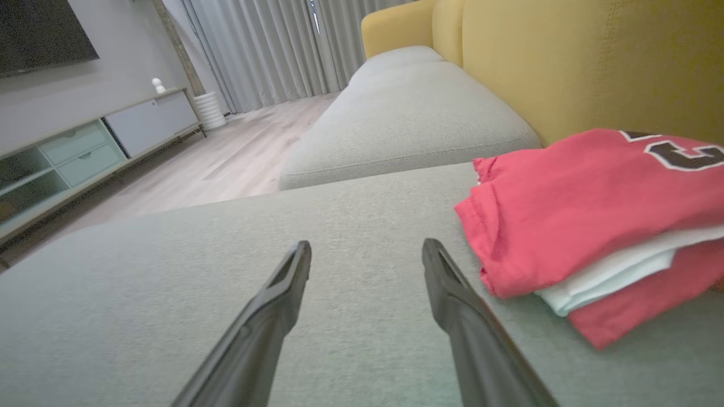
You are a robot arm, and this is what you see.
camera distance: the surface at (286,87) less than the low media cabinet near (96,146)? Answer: No
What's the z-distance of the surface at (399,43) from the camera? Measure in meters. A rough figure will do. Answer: Around 2.29 m
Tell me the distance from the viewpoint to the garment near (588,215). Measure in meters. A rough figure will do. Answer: Around 0.17 m
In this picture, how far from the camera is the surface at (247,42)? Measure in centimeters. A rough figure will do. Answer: Around 322 cm
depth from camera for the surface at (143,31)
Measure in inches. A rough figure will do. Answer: Around 99 in
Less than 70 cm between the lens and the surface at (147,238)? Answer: Yes
